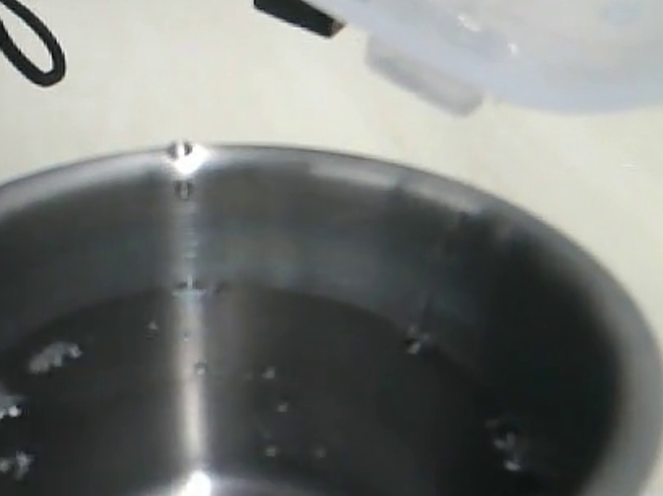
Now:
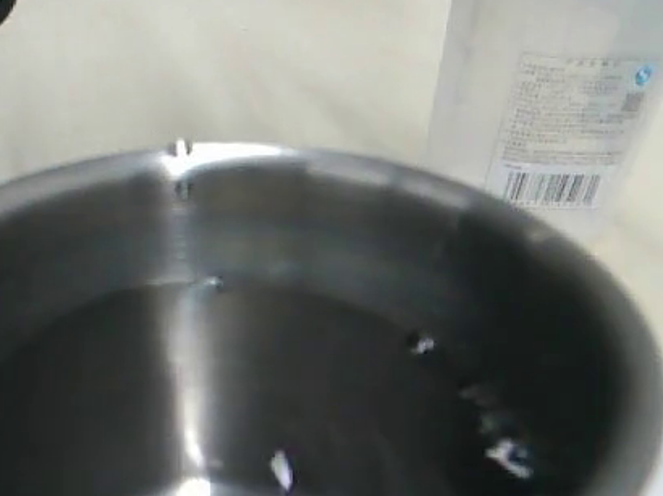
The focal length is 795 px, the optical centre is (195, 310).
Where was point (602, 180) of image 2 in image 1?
out of view
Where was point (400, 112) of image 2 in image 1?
[533, 126]
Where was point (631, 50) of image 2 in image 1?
out of view
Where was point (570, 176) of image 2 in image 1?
out of view
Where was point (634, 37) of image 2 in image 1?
out of view
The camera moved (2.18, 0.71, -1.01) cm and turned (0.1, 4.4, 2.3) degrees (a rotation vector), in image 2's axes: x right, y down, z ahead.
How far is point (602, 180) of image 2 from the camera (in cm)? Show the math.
Match in image 1: out of view, so can't triangulate
Depth ≈ 26.4 cm
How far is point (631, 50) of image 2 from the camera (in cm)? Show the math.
Match in image 1: out of view, so can't triangulate
Depth ≈ 23.6 cm
